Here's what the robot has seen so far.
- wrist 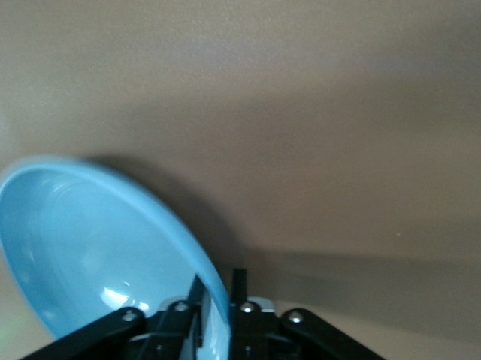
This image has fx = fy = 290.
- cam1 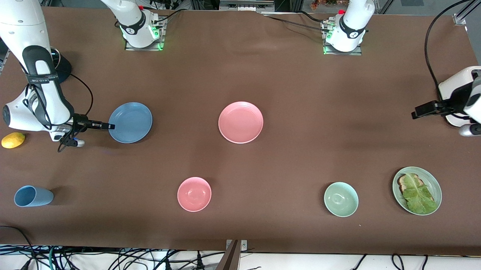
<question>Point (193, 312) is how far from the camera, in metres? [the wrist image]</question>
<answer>About 0.119 m.</answer>
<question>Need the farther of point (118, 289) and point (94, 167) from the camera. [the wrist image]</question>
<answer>Point (118, 289) is more distant.</answer>
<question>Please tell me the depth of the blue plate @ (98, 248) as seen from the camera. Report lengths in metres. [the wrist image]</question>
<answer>Somewhere near 0.196 m.</answer>
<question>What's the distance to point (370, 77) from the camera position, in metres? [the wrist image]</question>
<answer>Depth: 0.101 m.</answer>
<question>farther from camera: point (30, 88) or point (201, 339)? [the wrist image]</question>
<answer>I'd go with point (30, 88).</answer>
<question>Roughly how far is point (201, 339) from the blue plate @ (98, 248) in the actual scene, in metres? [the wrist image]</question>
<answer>~0.102 m</answer>
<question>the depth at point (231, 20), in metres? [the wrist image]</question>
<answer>0.113 m, roughly.</answer>
